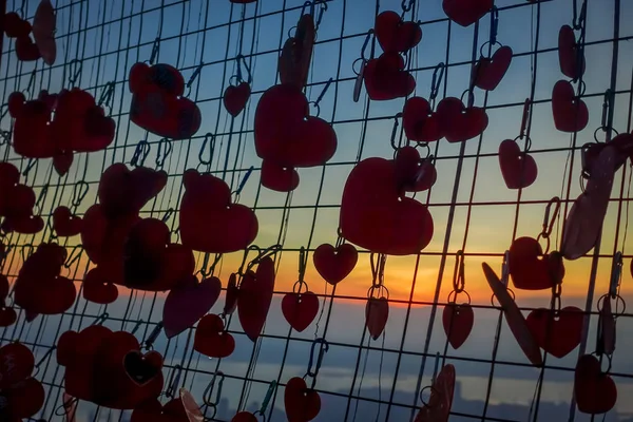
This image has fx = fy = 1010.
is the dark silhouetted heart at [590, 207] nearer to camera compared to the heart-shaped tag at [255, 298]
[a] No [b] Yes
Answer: b
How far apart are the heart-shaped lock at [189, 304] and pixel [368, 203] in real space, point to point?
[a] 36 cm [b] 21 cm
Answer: b
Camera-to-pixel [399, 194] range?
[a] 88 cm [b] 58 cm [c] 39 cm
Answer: a
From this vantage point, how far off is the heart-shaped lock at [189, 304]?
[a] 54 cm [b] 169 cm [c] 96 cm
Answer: c
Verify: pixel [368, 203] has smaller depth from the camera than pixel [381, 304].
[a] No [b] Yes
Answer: b
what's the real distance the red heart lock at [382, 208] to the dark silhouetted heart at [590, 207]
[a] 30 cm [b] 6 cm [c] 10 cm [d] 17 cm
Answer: d
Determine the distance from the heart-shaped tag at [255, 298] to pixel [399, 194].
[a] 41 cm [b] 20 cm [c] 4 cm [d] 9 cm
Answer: b
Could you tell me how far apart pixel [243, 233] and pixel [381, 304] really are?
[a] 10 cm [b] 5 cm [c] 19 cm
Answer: c
